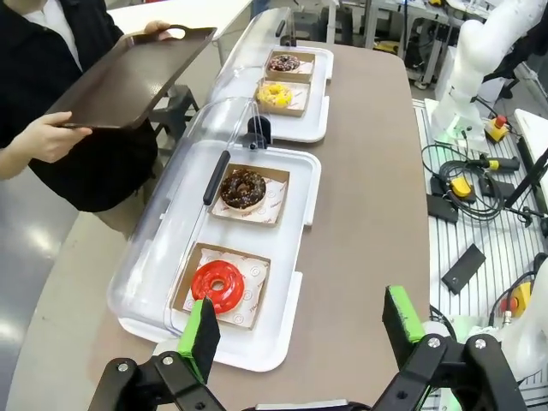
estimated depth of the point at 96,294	56.5 in.
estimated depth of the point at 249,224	23.7 in.
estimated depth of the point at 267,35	28.3 in.
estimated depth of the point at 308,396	17.1 in.
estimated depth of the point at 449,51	70.1 in.
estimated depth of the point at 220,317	19.8 in.
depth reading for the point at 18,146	16.8 in.
